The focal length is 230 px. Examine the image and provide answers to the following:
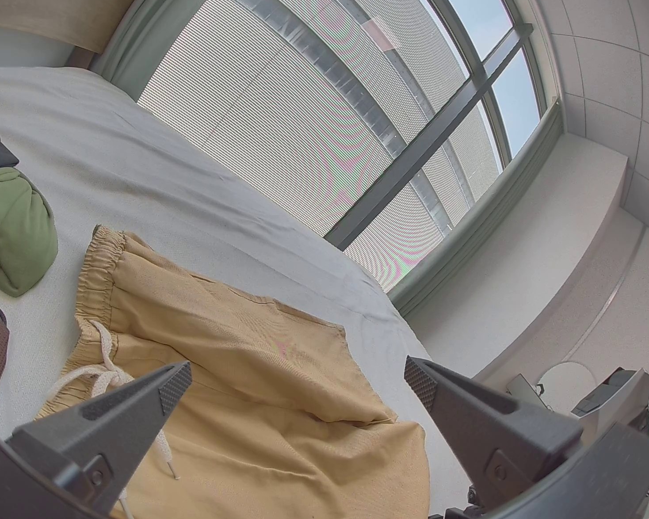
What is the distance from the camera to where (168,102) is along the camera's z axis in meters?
0.763

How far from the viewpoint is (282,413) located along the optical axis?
21.5 centimetres

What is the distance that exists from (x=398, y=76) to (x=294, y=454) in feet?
5.372

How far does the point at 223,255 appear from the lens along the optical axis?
1.261 ft

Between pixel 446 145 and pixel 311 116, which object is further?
pixel 446 145

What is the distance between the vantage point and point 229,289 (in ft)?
1.034

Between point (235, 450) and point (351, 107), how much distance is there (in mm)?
1418

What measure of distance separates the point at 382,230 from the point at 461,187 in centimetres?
78.9

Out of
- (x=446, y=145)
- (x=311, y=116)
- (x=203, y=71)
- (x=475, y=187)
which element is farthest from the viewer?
(x=475, y=187)

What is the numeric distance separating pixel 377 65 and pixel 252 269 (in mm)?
1330

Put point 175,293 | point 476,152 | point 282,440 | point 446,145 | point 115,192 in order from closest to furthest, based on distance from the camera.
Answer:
point 175,293
point 282,440
point 115,192
point 446,145
point 476,152

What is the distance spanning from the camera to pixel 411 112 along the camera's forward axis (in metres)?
1.270

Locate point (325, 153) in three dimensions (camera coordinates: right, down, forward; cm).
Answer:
(1.4, -60.2, 123.3)

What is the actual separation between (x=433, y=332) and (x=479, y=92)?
187.8 cm

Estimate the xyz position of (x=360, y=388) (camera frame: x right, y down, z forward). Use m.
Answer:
(0.071, 0.235, 0.391)

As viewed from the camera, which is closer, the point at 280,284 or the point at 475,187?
the point at 280,284

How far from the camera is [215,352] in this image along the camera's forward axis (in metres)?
0.162

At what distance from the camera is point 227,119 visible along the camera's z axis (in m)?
0.928

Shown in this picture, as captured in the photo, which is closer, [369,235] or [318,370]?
[318,370]

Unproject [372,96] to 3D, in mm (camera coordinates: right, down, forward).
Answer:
(299, -921, 1129)

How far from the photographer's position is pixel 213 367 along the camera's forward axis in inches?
6.54

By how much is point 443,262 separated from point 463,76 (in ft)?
4.707

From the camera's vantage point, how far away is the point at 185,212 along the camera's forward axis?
0.381m
